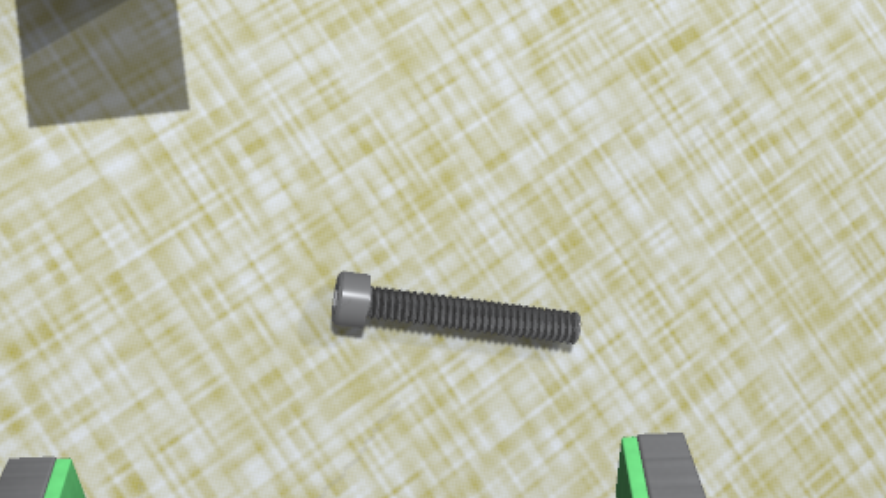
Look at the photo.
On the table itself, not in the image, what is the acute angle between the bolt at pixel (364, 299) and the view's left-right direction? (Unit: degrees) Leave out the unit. 7
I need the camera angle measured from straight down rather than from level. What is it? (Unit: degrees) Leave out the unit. 13
